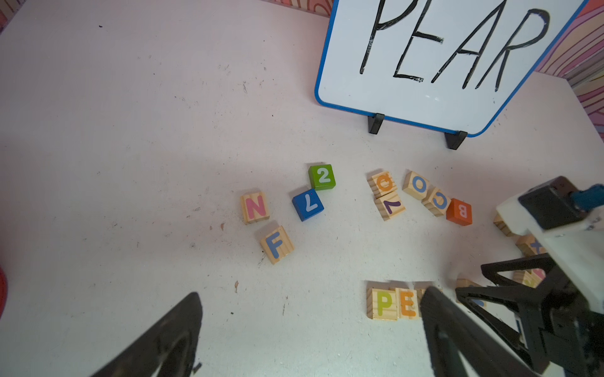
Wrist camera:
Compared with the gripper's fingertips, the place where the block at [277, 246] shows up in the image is higher.
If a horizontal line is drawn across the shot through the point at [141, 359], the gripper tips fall above it.
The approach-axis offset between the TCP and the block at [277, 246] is 118 mm.
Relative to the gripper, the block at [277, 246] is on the left.
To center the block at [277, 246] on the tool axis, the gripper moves 27 mm to the left and 75 mm down.
